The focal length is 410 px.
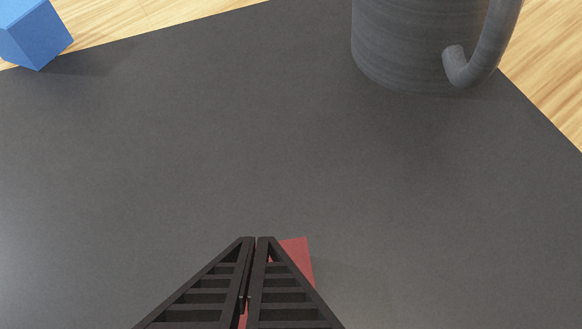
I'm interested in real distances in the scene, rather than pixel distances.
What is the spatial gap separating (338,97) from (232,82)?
62 mm

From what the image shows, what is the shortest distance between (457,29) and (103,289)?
0.19 m

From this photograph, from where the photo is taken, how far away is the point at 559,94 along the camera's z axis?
206 millimetres

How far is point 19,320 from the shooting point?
16.1cm

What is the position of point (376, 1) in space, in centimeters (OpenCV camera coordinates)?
(3.9, -7.6, 18.8)

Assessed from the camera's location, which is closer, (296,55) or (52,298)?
(52,298)

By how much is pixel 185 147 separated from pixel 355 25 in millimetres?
110

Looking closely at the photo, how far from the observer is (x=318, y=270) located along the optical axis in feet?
0.53

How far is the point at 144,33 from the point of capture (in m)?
0.27

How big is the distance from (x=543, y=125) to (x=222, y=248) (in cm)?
16.1

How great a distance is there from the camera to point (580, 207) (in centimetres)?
16.8

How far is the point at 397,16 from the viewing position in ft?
0.60

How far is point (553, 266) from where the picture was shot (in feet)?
0.51

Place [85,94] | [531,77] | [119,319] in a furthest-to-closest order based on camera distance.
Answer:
[85,94] → [531,77] → [119,319]

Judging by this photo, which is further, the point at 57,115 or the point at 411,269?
the point at 57,115

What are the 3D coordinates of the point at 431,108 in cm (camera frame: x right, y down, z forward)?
(7.2, -2.9, 20.8)

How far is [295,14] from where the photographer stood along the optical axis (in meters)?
0.27

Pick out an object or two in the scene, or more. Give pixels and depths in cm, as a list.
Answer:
- cube (31, 33): 24.3 cm
